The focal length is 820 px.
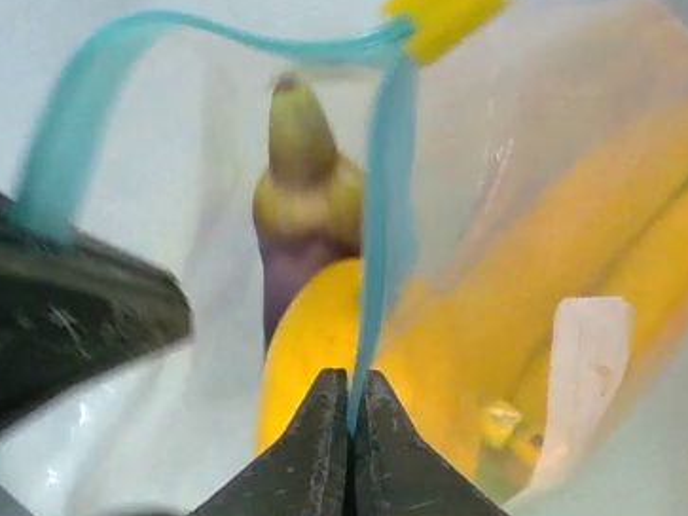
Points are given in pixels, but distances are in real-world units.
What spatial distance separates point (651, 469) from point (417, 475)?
313 mm

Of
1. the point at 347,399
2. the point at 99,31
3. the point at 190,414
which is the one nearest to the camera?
the point at 347,399

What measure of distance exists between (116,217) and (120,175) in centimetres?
2.6

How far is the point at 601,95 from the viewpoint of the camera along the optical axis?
40.4 centimetres

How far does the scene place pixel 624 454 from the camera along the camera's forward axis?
37.2cm

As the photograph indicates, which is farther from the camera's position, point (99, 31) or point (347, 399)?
point (99, 31)

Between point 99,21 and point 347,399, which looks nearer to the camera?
point 347,399

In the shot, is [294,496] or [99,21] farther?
[99,21]

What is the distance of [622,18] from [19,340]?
1.155 feet

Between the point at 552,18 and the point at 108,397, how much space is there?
0.317 metres

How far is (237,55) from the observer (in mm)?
480

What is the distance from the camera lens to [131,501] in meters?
0.446

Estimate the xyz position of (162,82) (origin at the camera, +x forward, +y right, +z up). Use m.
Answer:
(0.493, -0.108, 0.104)

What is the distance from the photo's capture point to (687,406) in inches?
14.48

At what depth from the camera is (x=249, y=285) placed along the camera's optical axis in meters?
0.448

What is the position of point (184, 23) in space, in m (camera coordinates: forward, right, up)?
(0.495, -0.095, 0.139)

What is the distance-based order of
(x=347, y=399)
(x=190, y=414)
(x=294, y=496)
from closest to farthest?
(x=294, y=496)
(x=347, y=399)
(x=190, y=414)

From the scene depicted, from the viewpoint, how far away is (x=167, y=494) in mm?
440

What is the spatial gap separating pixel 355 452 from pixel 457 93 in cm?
34.8

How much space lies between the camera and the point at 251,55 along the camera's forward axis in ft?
1.565

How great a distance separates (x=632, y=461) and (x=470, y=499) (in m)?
0.316

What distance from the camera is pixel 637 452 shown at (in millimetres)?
370

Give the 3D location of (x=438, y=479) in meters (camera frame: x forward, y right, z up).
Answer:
(0.092, 0.011, -0.025)
